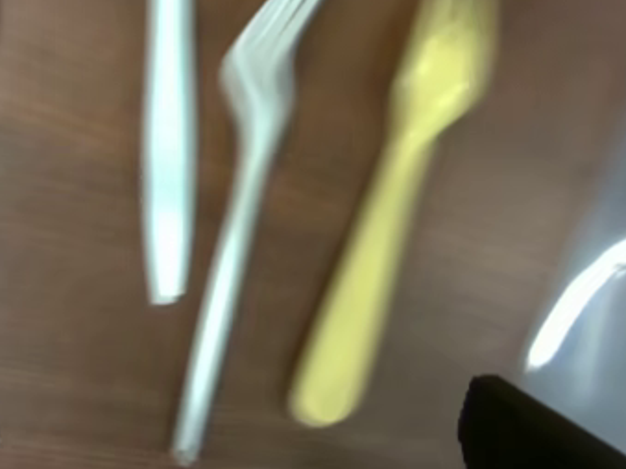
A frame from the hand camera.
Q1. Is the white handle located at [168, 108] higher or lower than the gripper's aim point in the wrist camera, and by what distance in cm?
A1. Up 1.5 centimeters.

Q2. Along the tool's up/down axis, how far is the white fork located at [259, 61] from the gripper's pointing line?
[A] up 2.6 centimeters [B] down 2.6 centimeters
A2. A

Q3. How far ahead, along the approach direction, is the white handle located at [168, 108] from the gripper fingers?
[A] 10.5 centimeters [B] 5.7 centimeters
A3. A

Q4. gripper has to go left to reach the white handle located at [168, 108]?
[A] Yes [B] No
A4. A

